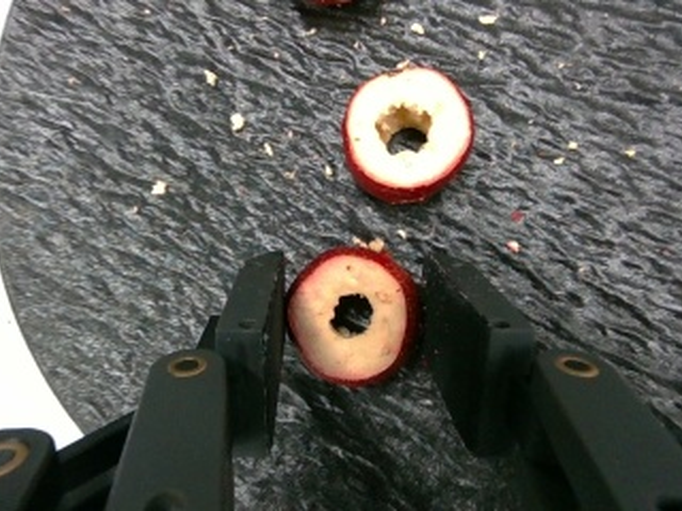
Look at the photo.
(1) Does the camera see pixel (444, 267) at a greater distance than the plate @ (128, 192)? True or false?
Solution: False.
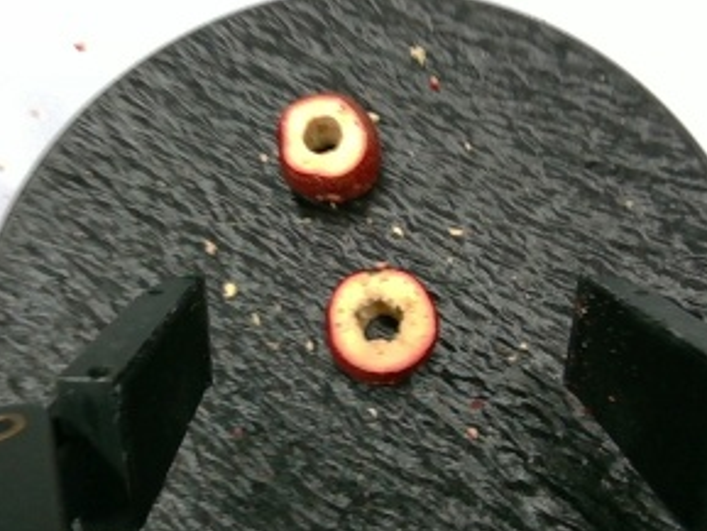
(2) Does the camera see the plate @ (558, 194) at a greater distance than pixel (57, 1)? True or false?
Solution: False.
